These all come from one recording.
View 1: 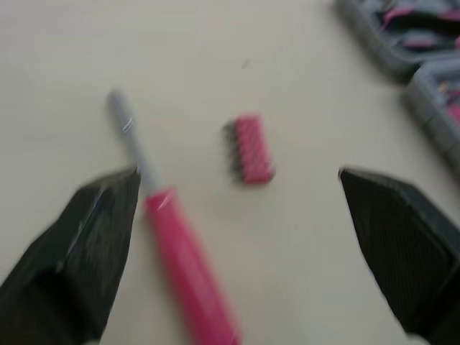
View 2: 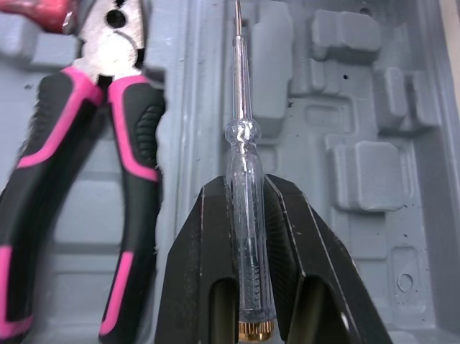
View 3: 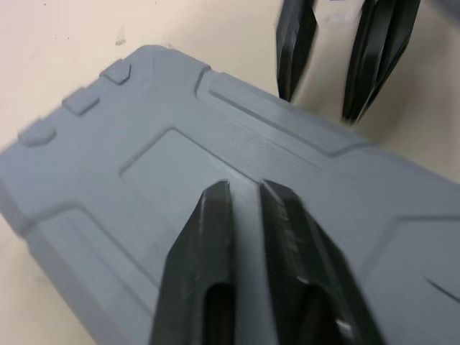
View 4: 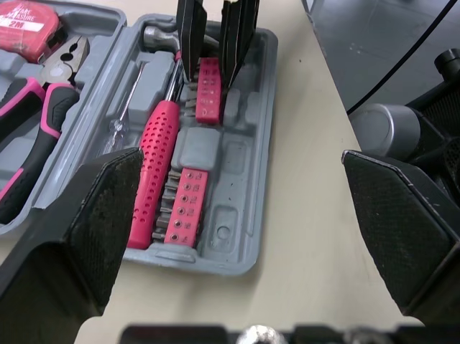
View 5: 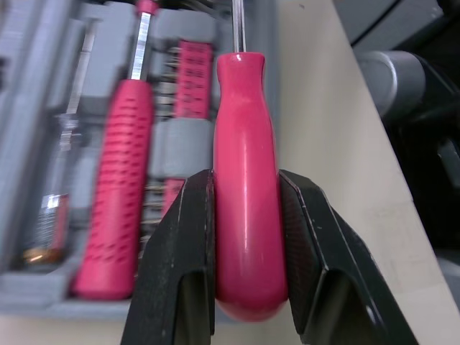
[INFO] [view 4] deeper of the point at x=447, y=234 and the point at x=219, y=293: The point at x=219, y=293
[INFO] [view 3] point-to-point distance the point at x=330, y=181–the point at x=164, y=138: 7.0 cm
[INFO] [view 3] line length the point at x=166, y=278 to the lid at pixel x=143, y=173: 5.9 cm
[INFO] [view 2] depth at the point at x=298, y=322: 6.2 cm
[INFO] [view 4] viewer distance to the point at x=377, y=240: 7.8 cm
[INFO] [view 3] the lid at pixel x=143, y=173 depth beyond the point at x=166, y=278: 5.0 cm
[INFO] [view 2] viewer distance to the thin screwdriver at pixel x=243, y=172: 9.4 cm
